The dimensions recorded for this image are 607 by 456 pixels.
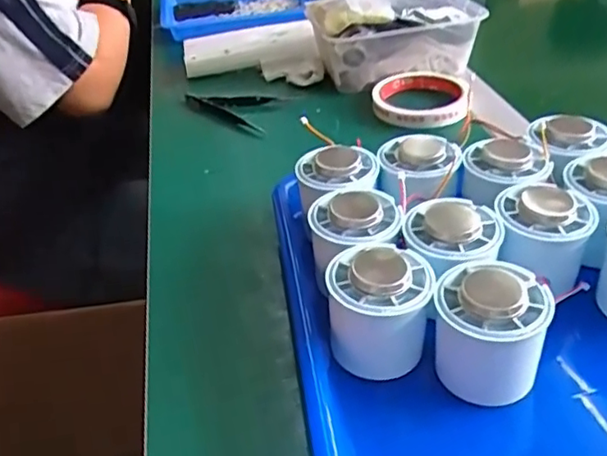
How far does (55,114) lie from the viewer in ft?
2.23

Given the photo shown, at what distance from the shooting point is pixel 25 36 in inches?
24.56

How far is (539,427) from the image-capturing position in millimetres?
292

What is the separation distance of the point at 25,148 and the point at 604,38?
1554 millimetres

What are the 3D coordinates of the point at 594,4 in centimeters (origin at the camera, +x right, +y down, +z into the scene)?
(73.0, -56.1, 151.1)

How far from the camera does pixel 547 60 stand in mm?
1687

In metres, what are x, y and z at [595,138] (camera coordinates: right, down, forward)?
(0.194, -0.060, 0.399)

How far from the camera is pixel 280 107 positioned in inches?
23.80

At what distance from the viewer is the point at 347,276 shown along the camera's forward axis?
0.31 metres

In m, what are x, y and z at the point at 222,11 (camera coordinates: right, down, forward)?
(-0.111, -0.296, 0.825)

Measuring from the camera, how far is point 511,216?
0.34 meters

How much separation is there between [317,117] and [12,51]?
1.075ft

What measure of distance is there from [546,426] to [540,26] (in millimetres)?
1474

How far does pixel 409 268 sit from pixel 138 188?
59.8cm

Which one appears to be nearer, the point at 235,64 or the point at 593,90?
the point at 235,64

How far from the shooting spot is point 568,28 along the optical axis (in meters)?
1.57

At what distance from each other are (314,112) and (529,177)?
267mm

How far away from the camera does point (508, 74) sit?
1715 mm

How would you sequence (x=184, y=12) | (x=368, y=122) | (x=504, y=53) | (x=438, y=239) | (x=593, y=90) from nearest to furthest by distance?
1. (x=438, y=239)
2. (x=368, y=122)
3. (x=184, y=12)
4. (x=504, y=53)
5. (x=593, y=90)

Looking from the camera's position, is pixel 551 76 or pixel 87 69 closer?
pixel 87 69

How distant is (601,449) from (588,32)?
5.231 feet

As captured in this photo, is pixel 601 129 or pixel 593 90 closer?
pixel 601 129

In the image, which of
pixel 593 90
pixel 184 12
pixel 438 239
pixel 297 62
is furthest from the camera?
pixel 593 90
